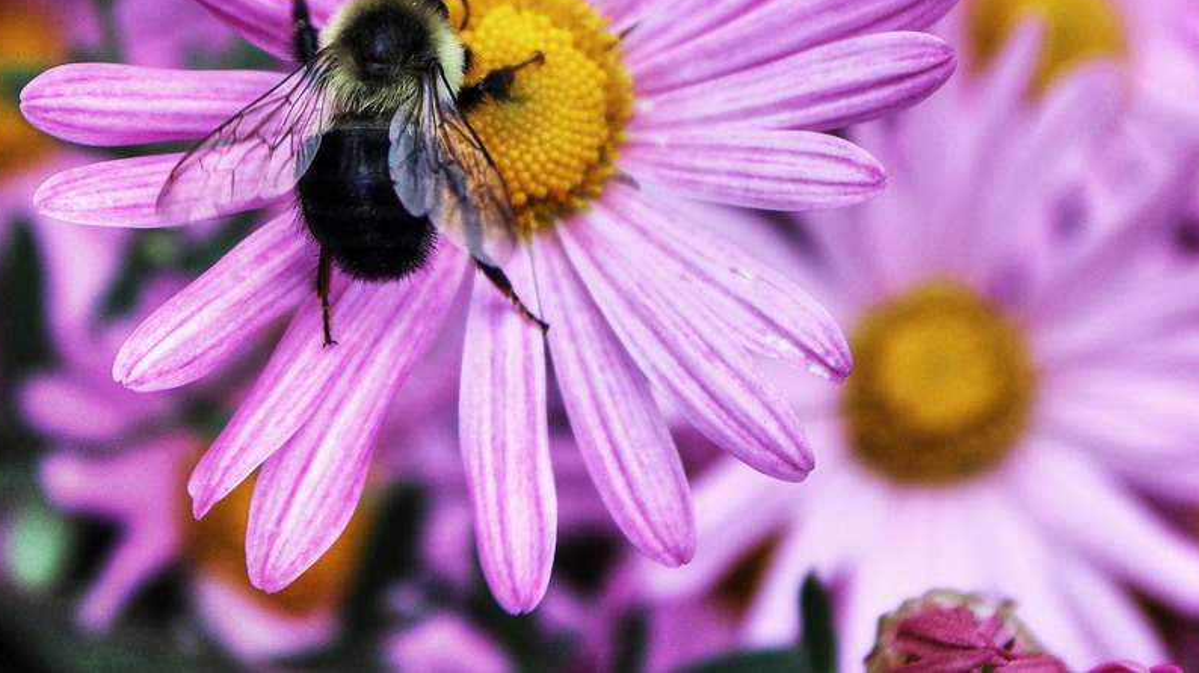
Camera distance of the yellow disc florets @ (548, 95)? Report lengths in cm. 14.3 cm
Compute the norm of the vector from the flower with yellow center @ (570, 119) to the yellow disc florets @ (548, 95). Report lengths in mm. 2 mm
